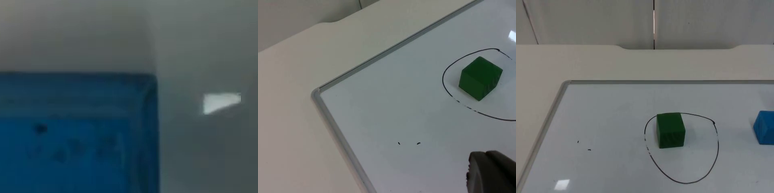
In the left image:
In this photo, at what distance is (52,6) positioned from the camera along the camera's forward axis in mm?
143

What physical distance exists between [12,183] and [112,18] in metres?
0.054

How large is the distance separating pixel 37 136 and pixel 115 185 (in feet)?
0.047

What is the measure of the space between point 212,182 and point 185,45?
3.3 cm

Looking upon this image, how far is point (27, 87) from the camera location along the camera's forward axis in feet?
0.411

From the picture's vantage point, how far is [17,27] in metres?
0.145

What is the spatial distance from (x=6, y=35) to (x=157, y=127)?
41 mm

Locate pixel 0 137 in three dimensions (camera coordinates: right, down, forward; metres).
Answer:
(-0.020, 0.006, 0.098)

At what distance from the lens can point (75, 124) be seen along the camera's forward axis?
3.79 inches

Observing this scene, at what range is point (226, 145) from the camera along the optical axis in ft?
0.460

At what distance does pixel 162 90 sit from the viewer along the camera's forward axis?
14.1 cm

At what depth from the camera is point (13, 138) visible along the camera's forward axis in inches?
3.84

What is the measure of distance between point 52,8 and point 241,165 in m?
0.056

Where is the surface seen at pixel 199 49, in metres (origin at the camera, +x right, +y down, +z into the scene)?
(0.016, -0.011, 0.138)

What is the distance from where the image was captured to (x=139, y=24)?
14.0 cm

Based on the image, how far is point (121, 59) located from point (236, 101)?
0.028 meters

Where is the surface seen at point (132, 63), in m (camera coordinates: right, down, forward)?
(0.001, -0.008, 0.141)

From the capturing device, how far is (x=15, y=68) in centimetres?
14.6
